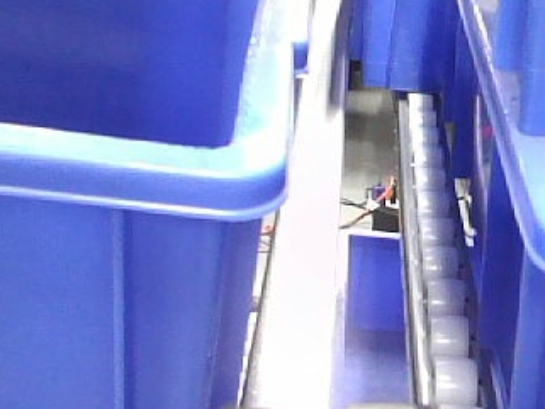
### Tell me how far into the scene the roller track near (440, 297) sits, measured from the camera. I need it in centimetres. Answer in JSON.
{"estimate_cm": 51.9}

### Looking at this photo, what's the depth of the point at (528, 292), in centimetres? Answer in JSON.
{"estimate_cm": 29.7}

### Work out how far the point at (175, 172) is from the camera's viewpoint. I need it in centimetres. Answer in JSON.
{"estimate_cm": 24.6}

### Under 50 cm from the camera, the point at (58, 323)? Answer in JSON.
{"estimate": true}

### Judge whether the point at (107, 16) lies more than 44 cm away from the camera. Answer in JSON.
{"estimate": true}

